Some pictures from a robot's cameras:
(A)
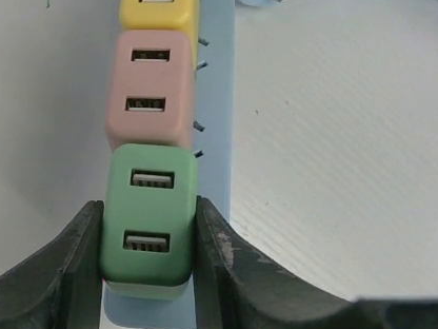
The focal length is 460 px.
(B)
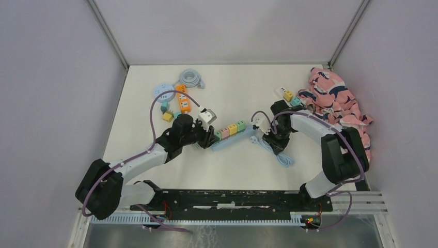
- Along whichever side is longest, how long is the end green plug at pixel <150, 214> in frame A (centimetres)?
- 3.9cm
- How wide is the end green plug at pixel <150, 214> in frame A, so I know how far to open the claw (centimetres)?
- 2.4cm
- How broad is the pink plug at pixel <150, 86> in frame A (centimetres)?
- 2.5cm
